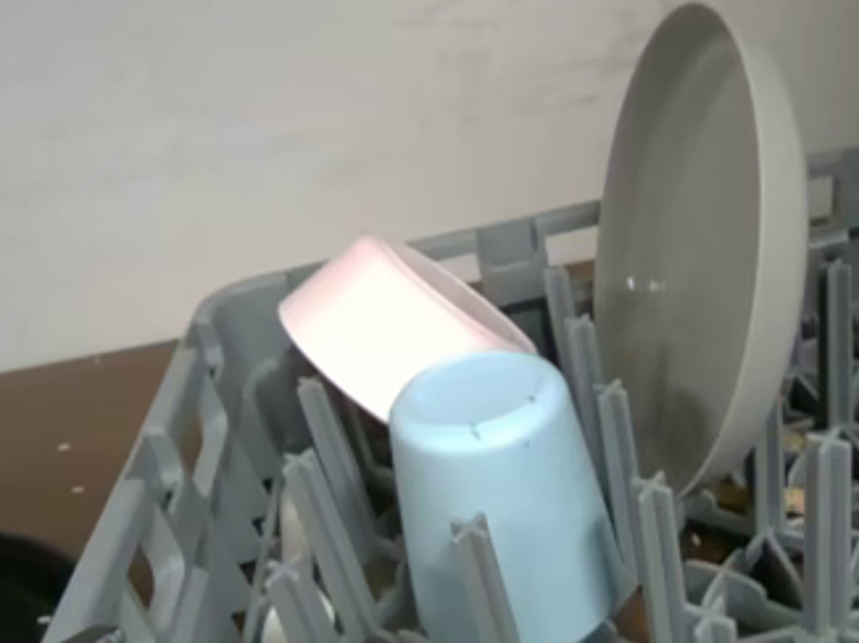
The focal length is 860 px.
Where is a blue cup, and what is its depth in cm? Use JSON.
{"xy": [488, 444], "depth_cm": 25.2}
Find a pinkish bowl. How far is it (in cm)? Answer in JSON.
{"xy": [383, 314], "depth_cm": 33.2}
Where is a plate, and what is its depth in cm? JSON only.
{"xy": [704, 188], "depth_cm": 33.0}
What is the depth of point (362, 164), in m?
0.59
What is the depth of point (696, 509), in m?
0.35
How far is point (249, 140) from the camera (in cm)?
57.4
